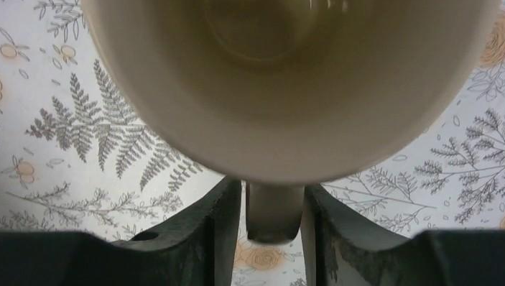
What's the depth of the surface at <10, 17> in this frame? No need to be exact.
That's 187 millimeters.
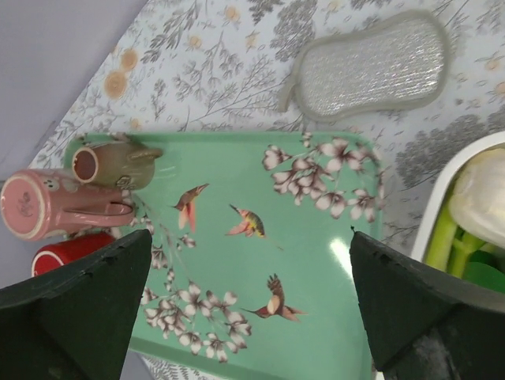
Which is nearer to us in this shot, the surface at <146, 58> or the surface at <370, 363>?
the surface at <370, 363>
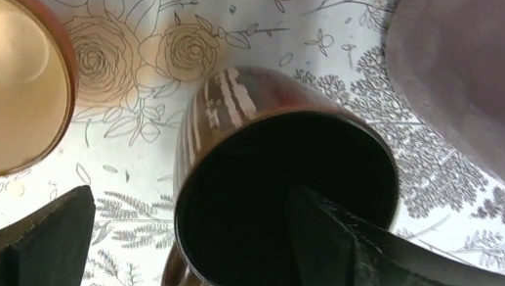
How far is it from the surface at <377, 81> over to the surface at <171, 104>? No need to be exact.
Estimated: 99 millimeters.
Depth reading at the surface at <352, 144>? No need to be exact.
Close to 131 millimeters.
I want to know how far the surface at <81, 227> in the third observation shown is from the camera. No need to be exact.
Its depth is about 130 millimeters.
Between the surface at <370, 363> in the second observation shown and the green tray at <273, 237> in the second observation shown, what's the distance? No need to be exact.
Approximately 172 millimeters.
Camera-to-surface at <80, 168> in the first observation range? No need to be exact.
The camera is 226 millimeters from the surface at <80, 168> in the first observation.
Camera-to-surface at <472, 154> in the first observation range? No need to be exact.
The surface at <472, 154> in the first observation sits about 242 millimeters away.
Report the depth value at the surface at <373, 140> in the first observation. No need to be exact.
Looks like 73 millimeters.
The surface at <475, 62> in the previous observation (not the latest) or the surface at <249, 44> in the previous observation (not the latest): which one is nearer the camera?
The surface at <475, 62> in the previous observation (not the latest) is closest.
